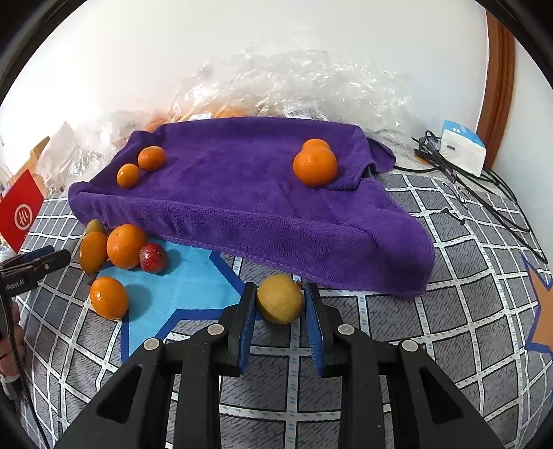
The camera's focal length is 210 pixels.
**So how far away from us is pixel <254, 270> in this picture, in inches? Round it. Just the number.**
6

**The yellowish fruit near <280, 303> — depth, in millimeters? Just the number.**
103

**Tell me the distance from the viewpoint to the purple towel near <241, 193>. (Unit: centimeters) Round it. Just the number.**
20

